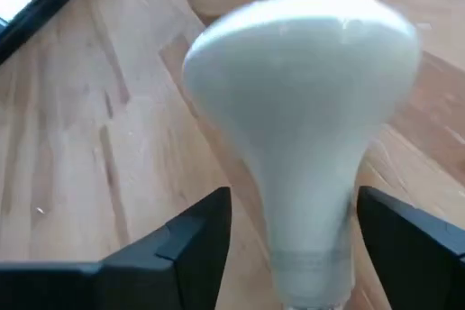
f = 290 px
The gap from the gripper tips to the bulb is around five centimetres.
